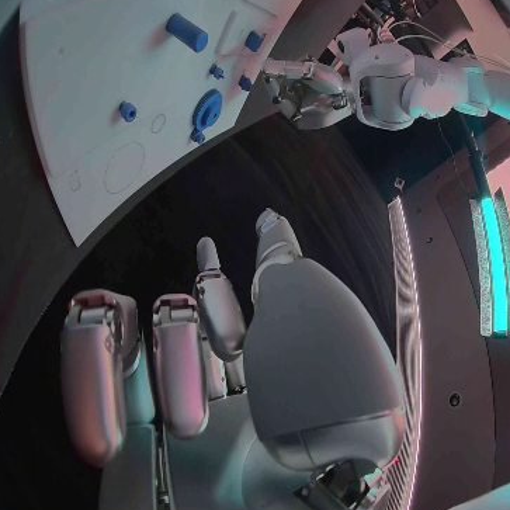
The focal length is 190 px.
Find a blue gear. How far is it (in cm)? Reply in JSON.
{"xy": [208, 107], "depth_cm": 24.7}
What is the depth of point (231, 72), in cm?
23.7
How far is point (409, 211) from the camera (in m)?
1.793
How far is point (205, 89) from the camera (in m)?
0.221
